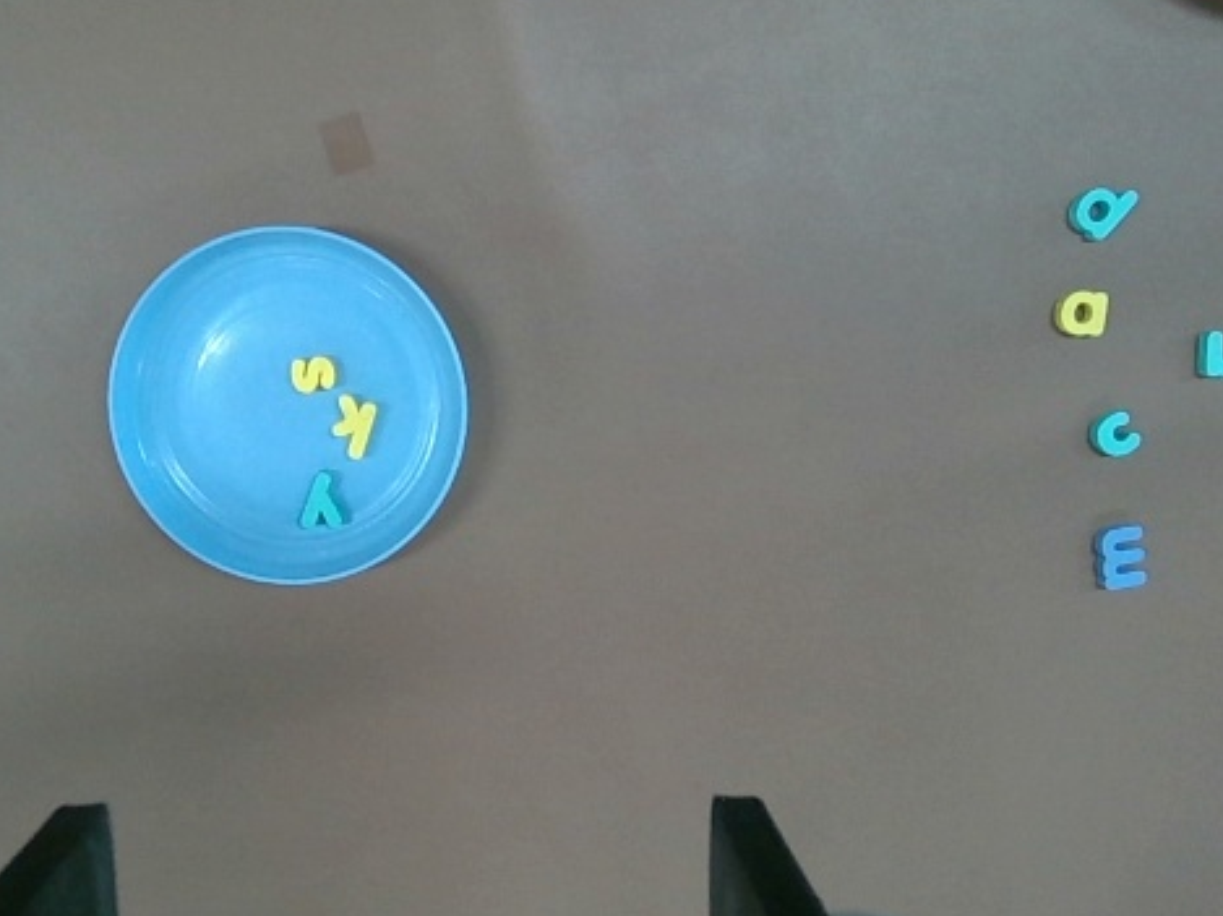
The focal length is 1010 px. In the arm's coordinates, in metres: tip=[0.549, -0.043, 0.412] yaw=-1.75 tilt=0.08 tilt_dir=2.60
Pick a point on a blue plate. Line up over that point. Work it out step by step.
Blue plate: pixel (225, 413)
Where the gripper would land: (483, 423)
Gap right in the image ≈ -0.146 m
Gap up in the image ≈ 0.010 m
Image right, in the arm's axes = (cos(yaw), sin(yaw)) = (cos(-1.75), sin(-1.75)) = (-0.178, -0.984)
Image up, in the arm's axes = (-sin(yaw), cos(yaw)) = (0.984, -0.178)
Move = gap right * image right + gap up * image up = -0.146 * (-0.178, -0.984) + 0.010 * (0.984, -0.178) = (0.036, 0.142) m
Target = tip + move = (0.549, -0.043) + (0.036, 0.142) = (0.585, 0.099) m
Distance to move = sqrt(0.036^2 + 0.142^2) = 0.146 m
Already lined up (within 0.02 m)? 0.146 >= 0.02, so no
